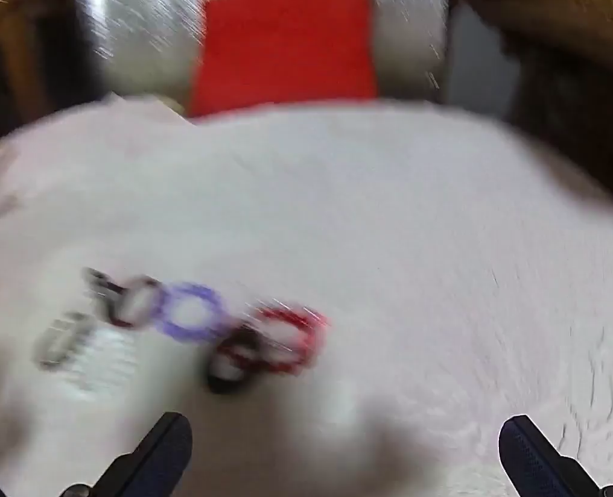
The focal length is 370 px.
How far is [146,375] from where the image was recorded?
0.690 feet

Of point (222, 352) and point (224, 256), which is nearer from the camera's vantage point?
point (222, 352)

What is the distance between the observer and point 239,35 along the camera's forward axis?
0.752 metres

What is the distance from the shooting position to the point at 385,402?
0.185m

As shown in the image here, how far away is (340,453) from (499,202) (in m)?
0.302

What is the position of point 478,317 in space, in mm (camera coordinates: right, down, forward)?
(116, 44, 228)

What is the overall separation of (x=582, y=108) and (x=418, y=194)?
64.5 centimetres

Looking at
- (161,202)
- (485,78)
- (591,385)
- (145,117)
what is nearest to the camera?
(591,385)

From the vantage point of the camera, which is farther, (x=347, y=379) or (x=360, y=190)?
(x=360, y=190)

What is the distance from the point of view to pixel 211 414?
0.186m

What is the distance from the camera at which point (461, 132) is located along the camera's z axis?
1.729 feet

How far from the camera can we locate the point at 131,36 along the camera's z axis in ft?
2.764

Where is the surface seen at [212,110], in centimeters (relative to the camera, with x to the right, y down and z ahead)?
(-20.1, -29.5, 73.0)

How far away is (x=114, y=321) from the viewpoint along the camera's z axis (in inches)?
9.91

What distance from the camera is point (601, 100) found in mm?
572

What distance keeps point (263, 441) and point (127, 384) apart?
4.00 inches

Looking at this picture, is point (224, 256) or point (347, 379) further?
point (224, 256)

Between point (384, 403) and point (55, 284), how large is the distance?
32.0cm

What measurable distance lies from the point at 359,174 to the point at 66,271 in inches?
12.83

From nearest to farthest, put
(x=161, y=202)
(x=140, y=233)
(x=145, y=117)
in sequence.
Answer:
(x=140, y=233)
(x=161, y=202)
(x=145, y=117)

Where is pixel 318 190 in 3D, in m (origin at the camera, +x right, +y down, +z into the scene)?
(0.012, -0.059, 0.375)

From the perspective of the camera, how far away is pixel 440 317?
23.1 centimetres

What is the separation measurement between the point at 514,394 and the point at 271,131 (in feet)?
1.593
